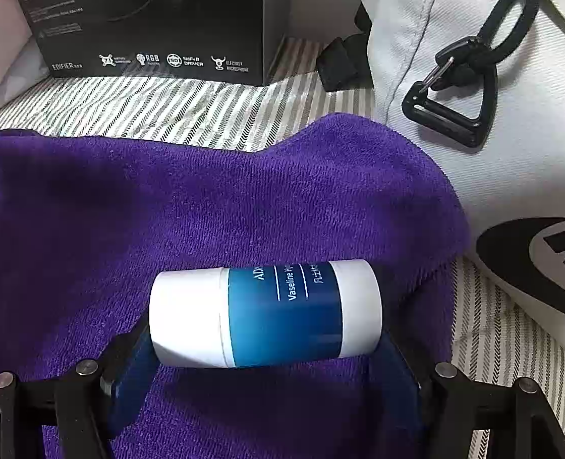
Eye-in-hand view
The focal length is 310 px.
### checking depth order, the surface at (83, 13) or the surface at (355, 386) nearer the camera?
the surface at (355, 386)

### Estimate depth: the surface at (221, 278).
approx. 3.8 inches

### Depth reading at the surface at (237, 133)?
approx. 7.0 inches

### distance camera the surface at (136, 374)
approx. 2.9 inches

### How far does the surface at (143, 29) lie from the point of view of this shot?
approx. 6.4 inches

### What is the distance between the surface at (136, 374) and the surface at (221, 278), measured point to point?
approx. 1.6 inches

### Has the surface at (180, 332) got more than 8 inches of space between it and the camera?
no

